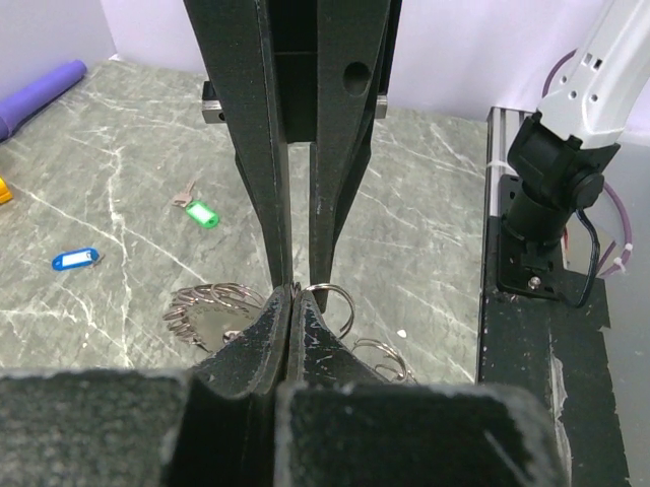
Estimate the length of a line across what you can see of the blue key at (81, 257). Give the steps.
True span ≈ 5.0 cm
Edges: (52, 264), (99, 254)
Apparent span = √((99 − 52)² + (264 − 254)²) = 48 px
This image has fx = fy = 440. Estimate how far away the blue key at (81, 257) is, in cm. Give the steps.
Distance = focal length × true span ÷ apparent span = 440 × 5.0 ÷ 48 = 45.8 cm
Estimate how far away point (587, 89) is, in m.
0.370
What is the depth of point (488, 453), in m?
0.030
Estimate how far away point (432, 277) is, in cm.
48.0
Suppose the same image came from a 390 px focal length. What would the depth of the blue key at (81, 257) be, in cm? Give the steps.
Distance = focal length × true span ÷ apparent span = 390 × 5.0 ÷ 48 = 40.6 cm
